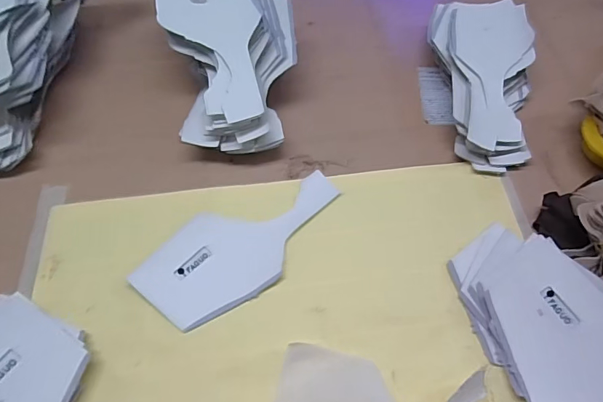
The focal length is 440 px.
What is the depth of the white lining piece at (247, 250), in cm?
40.8
